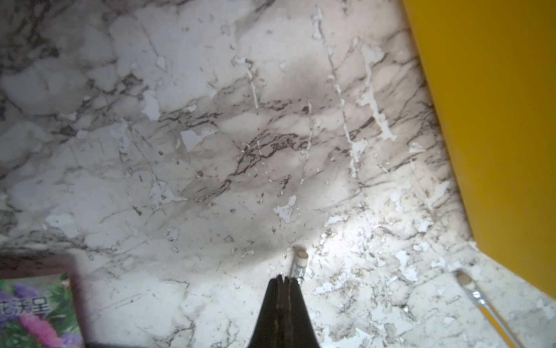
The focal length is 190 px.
Prompt: Estimate the camera's range to pixel 370,104. No need to be exact.
Response: ~10 centimeters

Prompt: Please verify whether the lens is less than 20 centimeters from pixel 71,207.
Response: Yes

Prompt: Depth estimate for pixel 344,96, please. No need to be exact.
Response: ~10 centimeters

Prompt: Which lies at the greater depth: pixel 78,317 or pixel 278,90?
Response: Pixel 78,317

